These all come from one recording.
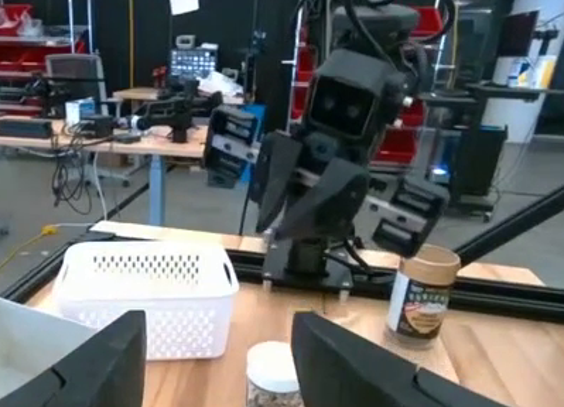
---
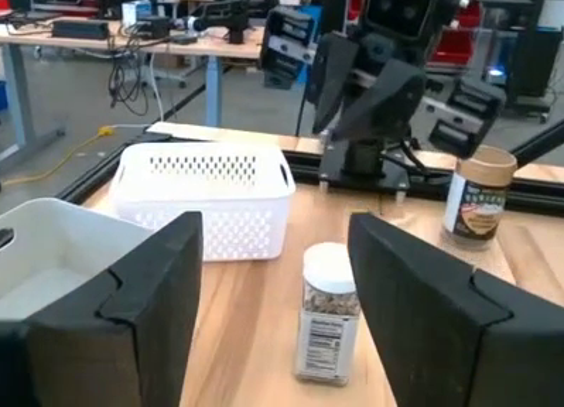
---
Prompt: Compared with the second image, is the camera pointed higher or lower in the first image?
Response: Higher.

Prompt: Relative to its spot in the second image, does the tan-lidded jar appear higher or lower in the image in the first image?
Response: Lower.

